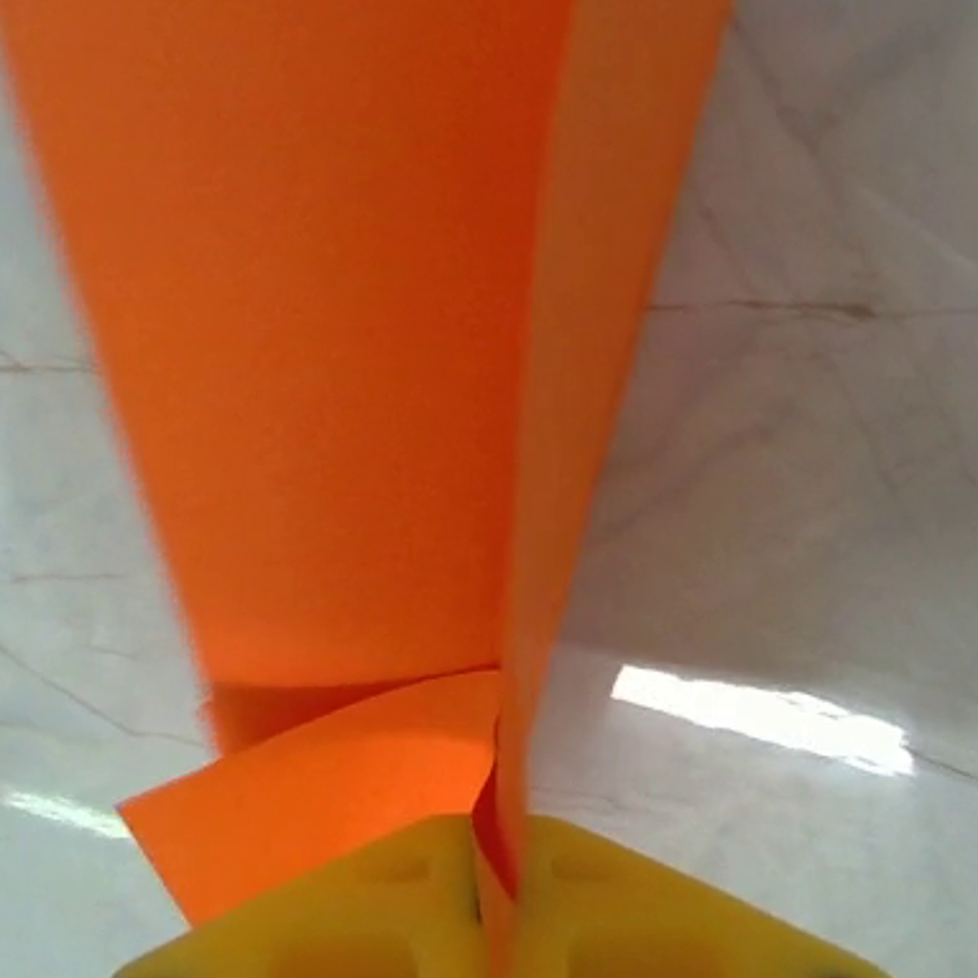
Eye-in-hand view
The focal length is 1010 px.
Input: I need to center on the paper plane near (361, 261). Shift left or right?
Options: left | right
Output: left
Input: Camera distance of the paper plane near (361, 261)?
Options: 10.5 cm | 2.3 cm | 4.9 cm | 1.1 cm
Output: 10.5 cm
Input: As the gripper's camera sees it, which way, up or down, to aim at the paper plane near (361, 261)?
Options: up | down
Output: up
